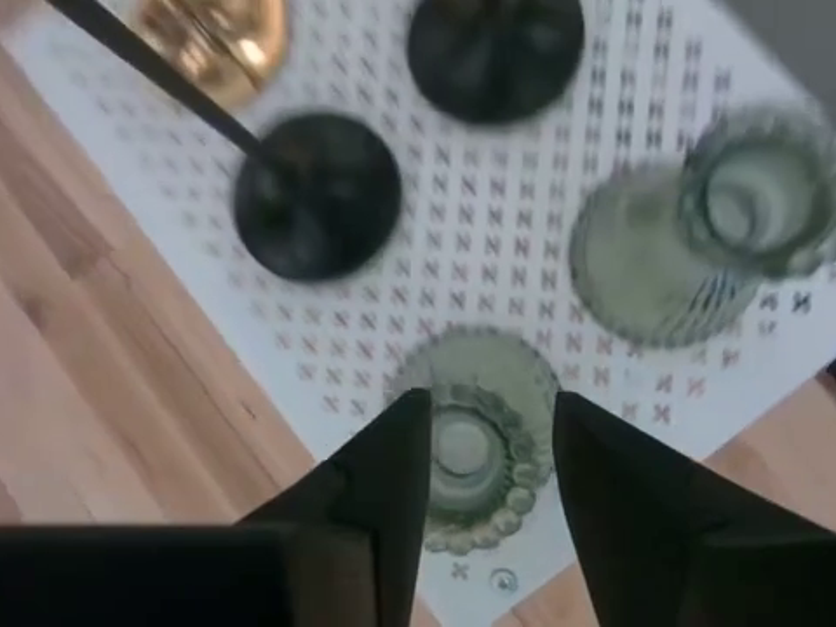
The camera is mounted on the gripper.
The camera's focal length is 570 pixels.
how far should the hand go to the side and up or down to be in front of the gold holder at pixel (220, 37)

Left 10 cm; up 8 cm

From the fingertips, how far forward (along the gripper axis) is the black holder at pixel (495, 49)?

13 cm

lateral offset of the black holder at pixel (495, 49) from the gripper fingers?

Right 1 cm

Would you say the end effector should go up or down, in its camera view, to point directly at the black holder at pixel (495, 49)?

Up

